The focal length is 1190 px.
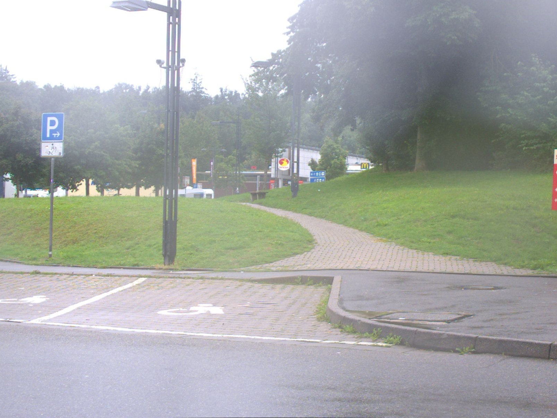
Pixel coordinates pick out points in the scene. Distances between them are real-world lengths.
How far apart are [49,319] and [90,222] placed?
45.6ft

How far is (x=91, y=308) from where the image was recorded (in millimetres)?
16347

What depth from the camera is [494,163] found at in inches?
1940

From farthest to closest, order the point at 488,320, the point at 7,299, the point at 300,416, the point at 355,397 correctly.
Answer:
the point at 7,299 → the point at 488,320 → the point at 355,397 → the point at 300,416

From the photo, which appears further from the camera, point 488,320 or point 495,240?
point 495,240

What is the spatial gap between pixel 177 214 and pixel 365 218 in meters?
7.15

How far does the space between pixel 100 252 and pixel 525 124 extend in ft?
68.3

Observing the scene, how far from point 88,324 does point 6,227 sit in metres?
16.5

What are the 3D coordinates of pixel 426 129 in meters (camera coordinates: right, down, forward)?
(6.25, -3.31, 50.25)

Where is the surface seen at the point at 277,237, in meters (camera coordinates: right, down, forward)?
(-0.03, 0.61, 25.95)

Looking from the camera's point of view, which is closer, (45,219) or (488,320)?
(488,320)

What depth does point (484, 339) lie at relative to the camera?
11454 millimetres

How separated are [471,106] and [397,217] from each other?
1641cm

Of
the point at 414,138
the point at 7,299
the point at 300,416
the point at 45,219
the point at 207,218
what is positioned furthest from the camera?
the point at 414,138

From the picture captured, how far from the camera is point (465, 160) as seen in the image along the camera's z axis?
50.8 metres

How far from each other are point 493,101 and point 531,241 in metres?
16.5

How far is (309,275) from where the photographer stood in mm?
19402

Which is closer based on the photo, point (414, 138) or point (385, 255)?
point (385, 255)

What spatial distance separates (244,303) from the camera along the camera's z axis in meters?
16.7

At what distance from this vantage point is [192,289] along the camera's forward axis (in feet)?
61.7

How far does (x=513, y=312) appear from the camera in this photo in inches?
549

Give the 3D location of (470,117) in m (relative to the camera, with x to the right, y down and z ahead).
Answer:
(7.27, -3.44, 45.21)

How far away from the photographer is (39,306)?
16727mm
